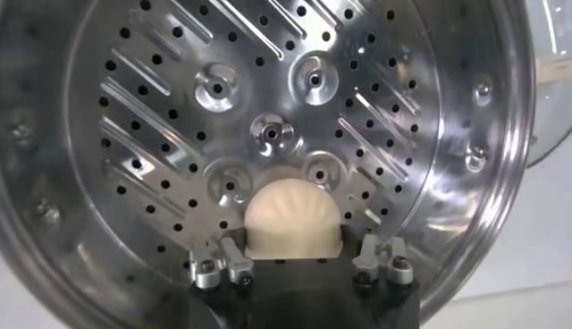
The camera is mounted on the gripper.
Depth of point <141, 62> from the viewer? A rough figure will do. approximately 0.19 m
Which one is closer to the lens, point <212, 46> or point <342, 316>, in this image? point <342, 316>
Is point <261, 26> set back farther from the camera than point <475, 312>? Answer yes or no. no
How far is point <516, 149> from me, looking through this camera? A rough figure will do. approximately 0.19 m
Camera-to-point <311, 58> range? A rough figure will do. approximately 0.21 m
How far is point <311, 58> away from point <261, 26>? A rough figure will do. approximately 0.04 m
